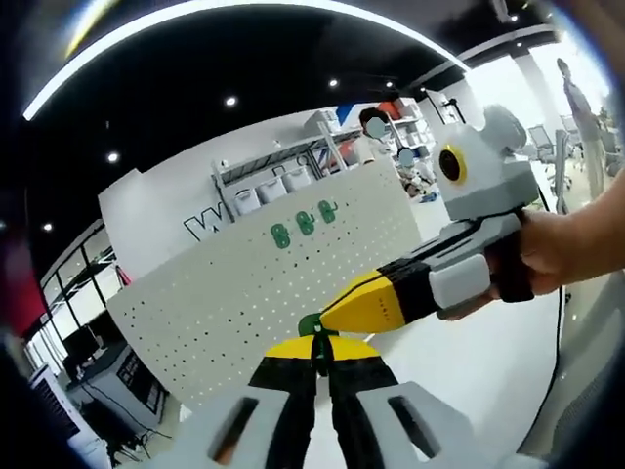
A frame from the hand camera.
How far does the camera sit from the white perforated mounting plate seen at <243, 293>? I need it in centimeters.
Estimated at 32.8 centimeters.
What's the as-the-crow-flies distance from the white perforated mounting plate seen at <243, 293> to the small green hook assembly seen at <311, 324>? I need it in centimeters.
About 24.4 centimeters apart.
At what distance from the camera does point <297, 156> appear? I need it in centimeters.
I'd estimate 298.4 centimeters.
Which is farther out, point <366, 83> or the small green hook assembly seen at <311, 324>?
Point <366, 83> is more distant.
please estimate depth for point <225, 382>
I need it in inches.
11.8 inches or so.
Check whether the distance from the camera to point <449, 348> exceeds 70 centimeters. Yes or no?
No
